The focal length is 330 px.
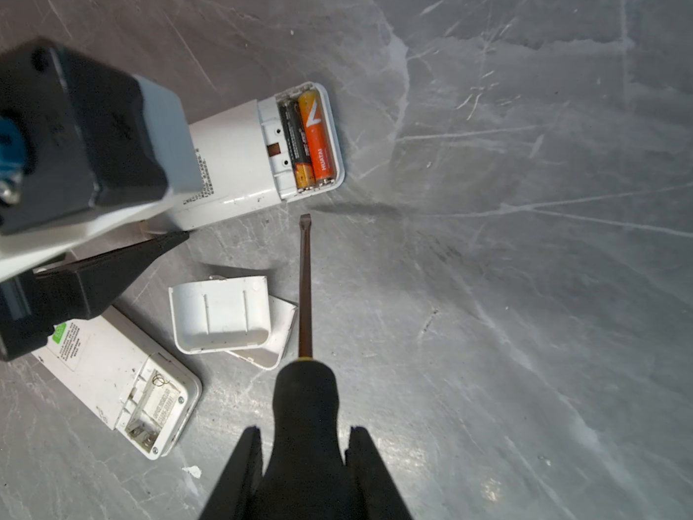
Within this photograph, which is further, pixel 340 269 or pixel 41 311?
pixel 340 269

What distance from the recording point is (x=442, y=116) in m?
0.179

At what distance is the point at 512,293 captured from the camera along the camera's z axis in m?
0.176

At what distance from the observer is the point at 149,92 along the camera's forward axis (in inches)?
3.16

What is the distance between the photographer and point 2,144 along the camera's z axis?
54 mm

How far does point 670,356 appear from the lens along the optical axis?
6.60 inches

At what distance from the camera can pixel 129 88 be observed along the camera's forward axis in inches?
2.86

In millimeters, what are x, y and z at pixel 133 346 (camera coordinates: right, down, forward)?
(-133, 51, 193)

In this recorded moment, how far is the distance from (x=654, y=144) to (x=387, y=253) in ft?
0.409

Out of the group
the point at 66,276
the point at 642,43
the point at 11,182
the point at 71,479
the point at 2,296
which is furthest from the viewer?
the point at 71,479

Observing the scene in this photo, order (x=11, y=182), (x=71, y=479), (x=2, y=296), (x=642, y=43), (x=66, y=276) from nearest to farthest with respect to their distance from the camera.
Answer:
(x=11, y=182)
(x=2, y=296)
(x=66, y=276)
(x=642, y=43)
(x=71, y=479)

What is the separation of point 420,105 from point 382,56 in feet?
0.109

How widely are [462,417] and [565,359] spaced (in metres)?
0.055

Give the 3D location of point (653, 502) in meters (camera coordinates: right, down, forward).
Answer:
(0.135, 0.101, 0.170)

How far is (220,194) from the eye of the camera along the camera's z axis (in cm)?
18.0

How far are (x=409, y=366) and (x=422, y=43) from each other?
0.160 metres

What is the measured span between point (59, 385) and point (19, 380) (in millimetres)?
40

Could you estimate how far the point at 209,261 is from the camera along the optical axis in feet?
0.661

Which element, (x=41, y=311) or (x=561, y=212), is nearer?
(x=41, y=311)

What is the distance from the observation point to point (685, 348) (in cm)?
16.7

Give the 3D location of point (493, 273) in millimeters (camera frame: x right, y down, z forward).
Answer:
(72, 6, 177)

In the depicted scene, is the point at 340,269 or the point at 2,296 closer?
the point at 2,296

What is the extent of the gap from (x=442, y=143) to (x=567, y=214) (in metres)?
0.066
